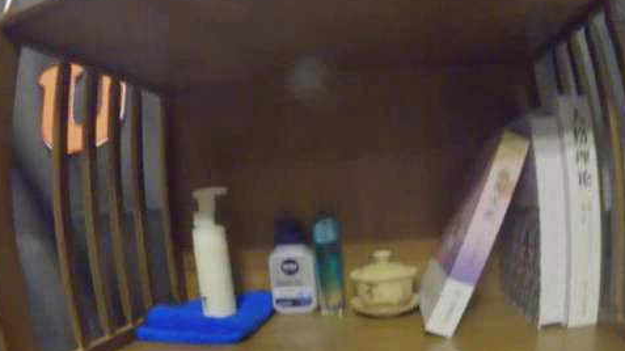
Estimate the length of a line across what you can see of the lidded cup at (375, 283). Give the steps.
True size ≈ 8.2 cm
Edge pixels: (349, 285), (417, 282)
Apparent size = √((417 - 349)² + (285 - 282)²) = 68 px
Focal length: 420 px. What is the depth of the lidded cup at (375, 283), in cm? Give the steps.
Distance = focal length · true size / apparent size = 420 · 8.2 / 68 = 50.6 cm
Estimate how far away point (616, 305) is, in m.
0.345
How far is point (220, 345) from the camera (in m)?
0.426
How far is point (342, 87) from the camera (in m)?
0.546
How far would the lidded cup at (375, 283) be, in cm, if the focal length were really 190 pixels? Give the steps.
Distance = focal length · true size / apparent size = 190 · 8.2 / 68 = 22.9 cm
